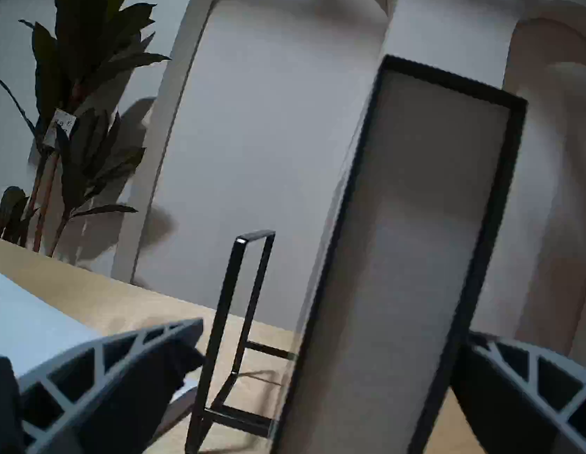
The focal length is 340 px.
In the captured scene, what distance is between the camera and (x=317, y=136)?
1456 mm

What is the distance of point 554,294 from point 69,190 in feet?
6.760

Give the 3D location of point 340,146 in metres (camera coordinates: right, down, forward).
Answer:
(0.200, -0.349, 1.451)

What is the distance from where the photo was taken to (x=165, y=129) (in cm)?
144.2

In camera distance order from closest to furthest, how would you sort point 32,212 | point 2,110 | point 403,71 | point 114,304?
1. point 403,71
2. point 114,304
3. point 32,212
4. point 2,110

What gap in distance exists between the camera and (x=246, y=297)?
4.863 ft

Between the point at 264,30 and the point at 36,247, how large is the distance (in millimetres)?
1254

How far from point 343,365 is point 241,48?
5.318 feet

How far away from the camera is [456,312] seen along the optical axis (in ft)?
0.296

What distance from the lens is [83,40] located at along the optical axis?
101.9 cm

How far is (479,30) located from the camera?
1.228 metres

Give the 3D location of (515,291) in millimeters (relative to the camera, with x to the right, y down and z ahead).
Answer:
(1011, 297, 1428)

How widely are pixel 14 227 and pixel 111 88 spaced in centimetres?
63.4

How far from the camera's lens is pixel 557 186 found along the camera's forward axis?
4.617 ft

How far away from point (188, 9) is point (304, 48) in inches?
19.75

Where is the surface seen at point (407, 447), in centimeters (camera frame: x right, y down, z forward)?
(3.3, 6.5, 9.1)

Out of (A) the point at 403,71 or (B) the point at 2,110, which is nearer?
(A) the point at 403,71

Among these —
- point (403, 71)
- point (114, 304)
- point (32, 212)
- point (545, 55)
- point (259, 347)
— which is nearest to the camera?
point (403, 71)

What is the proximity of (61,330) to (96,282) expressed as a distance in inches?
7.72

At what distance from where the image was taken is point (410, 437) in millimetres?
91

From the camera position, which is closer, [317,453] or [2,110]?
[317,453]

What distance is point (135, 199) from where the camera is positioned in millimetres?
1366

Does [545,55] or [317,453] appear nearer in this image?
[317,453]
